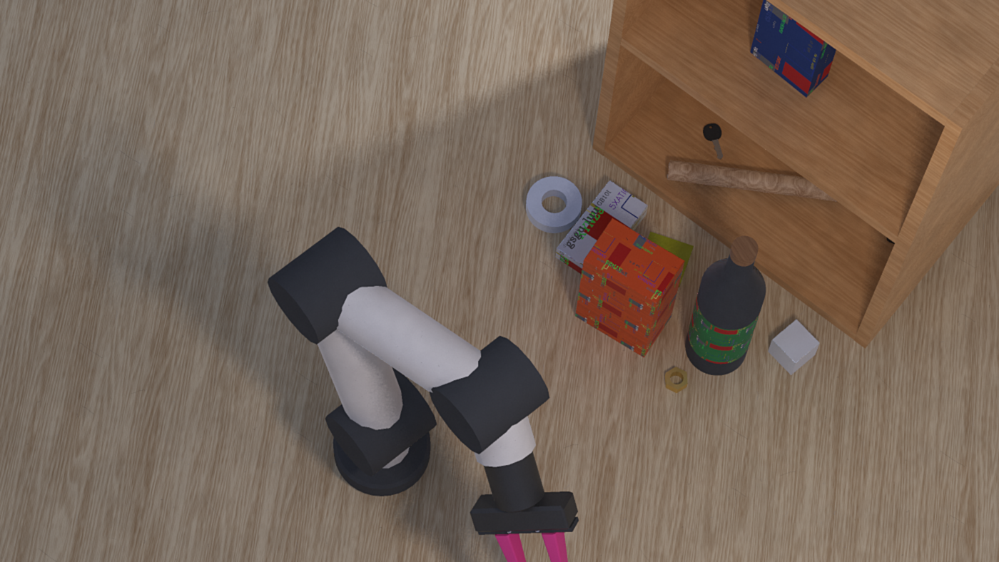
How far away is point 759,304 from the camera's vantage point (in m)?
2.953

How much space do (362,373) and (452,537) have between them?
29.1cm

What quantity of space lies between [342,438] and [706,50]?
612mm

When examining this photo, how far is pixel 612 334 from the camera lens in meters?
3.122

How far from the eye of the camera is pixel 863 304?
3144 millimetres

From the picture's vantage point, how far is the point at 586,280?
3030 millimetres

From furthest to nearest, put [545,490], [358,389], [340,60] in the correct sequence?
[340,60] > [545,490] > [358,389]

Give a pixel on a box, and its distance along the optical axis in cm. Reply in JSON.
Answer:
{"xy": [791, 50], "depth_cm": 286.3}

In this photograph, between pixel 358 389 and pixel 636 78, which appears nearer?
pixel 358 389

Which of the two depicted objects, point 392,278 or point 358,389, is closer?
point 358,389

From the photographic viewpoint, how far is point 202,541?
3020 millimetres

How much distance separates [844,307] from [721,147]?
0.850 feet

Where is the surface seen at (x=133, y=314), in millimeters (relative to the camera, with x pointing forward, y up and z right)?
(3129, -41, -447)

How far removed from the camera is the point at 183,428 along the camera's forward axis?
10.086ft

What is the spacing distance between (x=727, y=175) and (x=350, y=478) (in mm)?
605

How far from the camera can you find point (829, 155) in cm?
289.3

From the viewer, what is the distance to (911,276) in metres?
3.060

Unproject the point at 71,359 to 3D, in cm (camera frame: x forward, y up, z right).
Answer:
(310.4, -9.5, -51.7)
